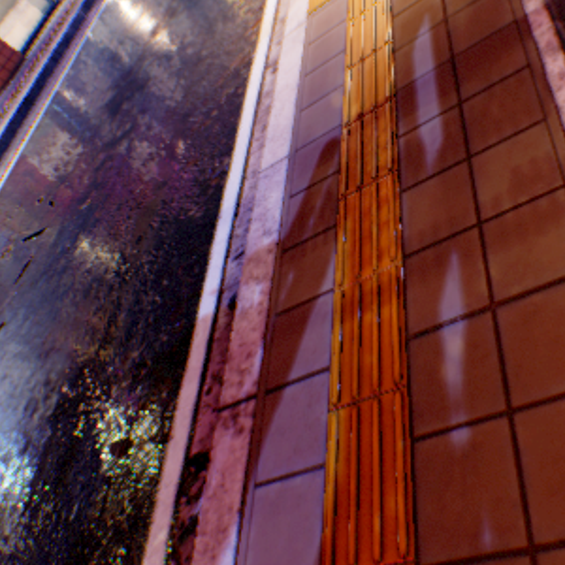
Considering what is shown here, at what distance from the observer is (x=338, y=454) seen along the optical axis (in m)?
2.06

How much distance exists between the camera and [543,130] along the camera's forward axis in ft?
6.68

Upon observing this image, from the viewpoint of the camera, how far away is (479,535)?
1.59 m

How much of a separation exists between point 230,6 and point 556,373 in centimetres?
572

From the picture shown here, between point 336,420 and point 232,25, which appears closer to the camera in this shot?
point 336,420

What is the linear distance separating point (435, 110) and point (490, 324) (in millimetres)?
1149

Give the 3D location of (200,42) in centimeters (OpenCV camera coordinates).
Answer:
(-82, -252, 624)

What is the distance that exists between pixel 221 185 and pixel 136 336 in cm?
110

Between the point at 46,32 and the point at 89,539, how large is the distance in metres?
12.6

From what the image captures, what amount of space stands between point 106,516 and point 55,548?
1.24 feet

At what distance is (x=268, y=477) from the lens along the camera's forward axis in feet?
7.38

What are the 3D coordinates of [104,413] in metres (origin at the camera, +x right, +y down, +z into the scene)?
(-0.95, 0.70, 3.75)

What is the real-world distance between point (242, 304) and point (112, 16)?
30.5 ft

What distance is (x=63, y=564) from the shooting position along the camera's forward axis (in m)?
3.30

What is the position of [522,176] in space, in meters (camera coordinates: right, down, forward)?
(0.86, -0.38, 2.01)

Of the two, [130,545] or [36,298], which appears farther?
[36,298]

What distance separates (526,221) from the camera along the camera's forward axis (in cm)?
191

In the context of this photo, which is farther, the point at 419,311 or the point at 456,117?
the point at 456,117

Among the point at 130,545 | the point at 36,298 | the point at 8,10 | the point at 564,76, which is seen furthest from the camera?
the point at 8,10

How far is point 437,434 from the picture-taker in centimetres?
181

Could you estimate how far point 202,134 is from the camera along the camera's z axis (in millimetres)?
4892

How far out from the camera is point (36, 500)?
12.5ft

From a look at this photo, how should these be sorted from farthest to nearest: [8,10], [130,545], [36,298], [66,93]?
1. [8,10]
2. [66,93]
3. [36,298]
4. [130,545]
